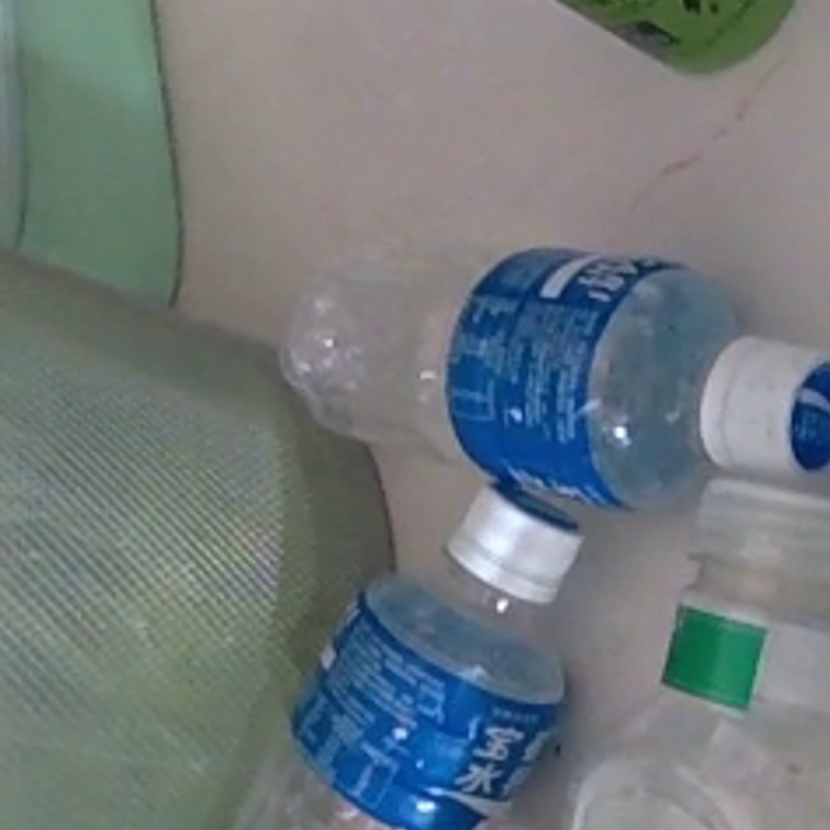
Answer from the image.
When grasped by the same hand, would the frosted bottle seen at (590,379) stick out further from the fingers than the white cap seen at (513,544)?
yes

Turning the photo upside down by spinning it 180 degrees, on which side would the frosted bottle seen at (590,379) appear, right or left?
left

